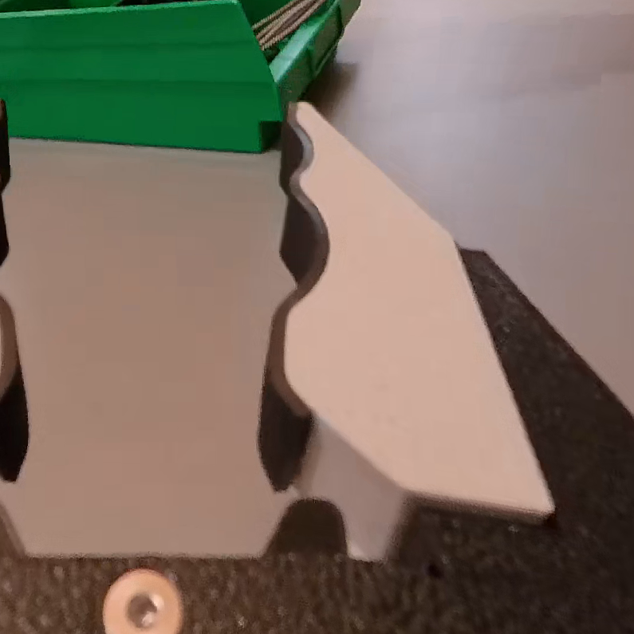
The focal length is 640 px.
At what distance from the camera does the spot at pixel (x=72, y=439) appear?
248 mm.

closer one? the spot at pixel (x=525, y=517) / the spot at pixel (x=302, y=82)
The spot at pixel (x=525, y=517).

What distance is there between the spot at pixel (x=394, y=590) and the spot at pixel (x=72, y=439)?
213 mm.

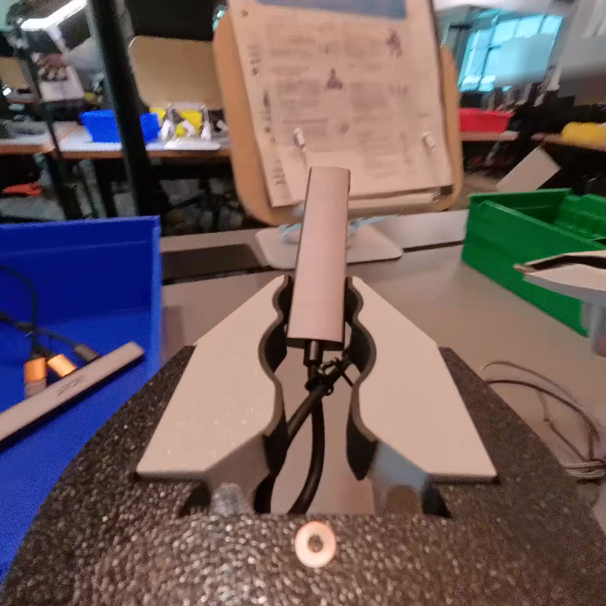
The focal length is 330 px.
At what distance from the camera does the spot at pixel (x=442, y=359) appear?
89 mm.

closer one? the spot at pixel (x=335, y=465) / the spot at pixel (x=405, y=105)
The spot at pixel (x=335, y=465).

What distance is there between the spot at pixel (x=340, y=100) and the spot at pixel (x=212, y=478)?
466 mm.

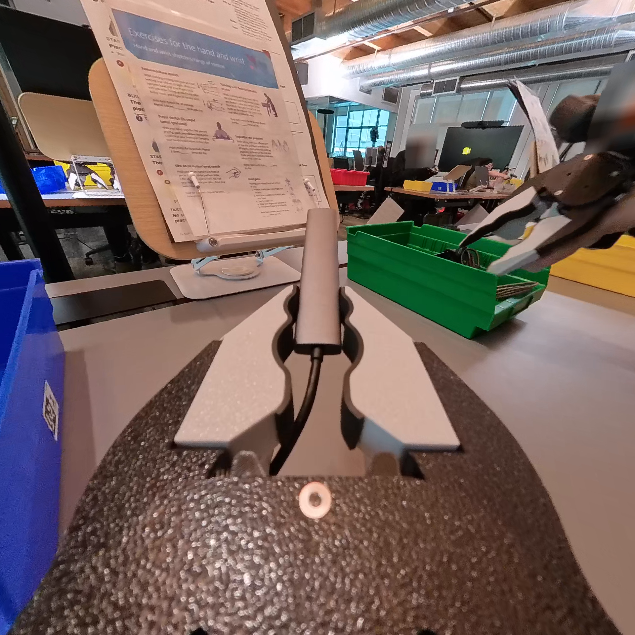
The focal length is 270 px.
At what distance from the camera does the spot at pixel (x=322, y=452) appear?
221 mm.

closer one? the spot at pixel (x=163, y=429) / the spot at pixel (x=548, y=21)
The spot at pixel (x=163, y=429).

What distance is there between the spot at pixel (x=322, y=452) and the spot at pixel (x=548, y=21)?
6459 mm.

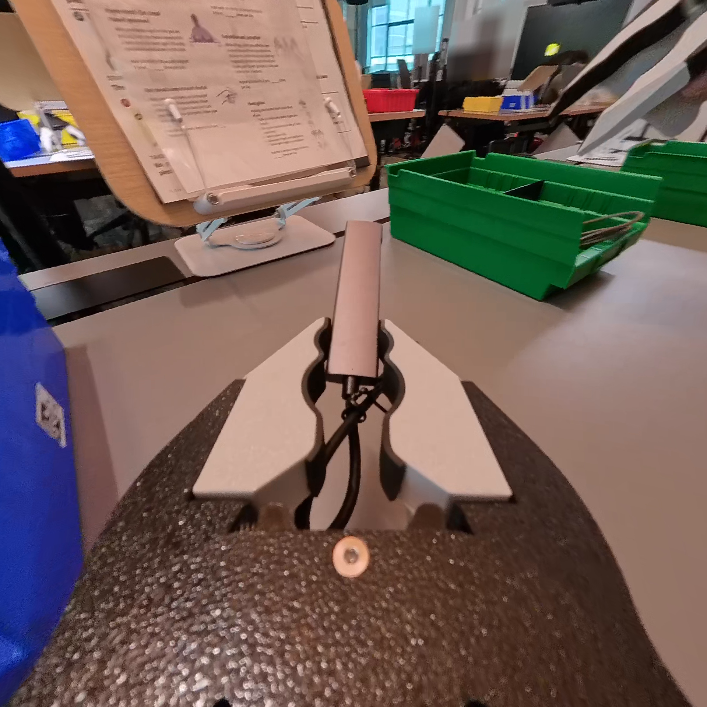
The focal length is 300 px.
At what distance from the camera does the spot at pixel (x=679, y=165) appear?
522 mm.

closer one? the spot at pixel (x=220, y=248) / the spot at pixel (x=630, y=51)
The spot at pixel (x=630, y=51).

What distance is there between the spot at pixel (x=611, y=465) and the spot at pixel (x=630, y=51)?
336 mm.

